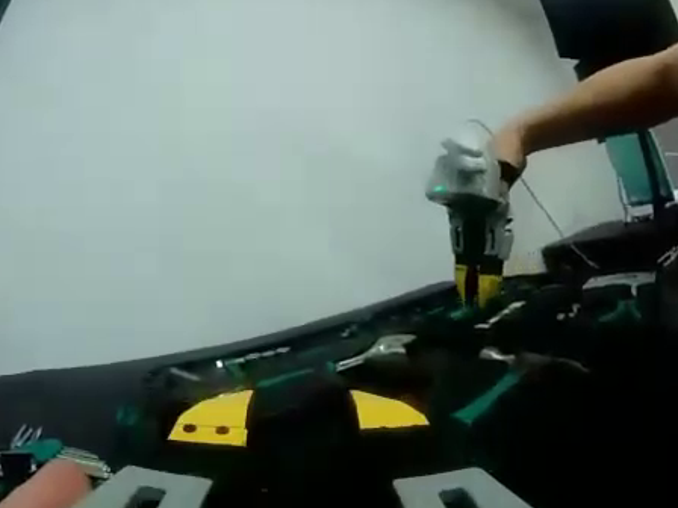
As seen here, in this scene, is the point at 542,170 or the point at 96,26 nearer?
the point at 96,26

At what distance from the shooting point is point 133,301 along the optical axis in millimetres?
510

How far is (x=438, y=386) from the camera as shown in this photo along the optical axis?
18.8 cm

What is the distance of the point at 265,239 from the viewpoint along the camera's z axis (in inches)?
25.64

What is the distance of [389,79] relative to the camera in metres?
0.869

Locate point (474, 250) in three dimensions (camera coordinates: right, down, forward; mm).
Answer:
(165, -4, 365)

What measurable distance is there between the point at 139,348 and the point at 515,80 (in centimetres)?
185.1

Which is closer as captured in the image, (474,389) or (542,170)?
(474,389)

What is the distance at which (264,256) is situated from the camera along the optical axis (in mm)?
647

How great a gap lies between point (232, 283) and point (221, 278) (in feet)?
0.077

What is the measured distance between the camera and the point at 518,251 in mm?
1119

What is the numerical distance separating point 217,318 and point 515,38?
2144mm

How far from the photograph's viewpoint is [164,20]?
0.556 metres

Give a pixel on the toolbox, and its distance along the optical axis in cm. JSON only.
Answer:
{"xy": [320, 366], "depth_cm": 26.9}

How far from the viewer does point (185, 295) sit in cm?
56.2

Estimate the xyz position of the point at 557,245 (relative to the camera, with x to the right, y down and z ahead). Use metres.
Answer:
(0.963, -0.035, 1.170)

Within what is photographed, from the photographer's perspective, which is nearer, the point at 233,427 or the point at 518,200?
the point at 233,427

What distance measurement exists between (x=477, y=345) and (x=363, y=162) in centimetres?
62.5
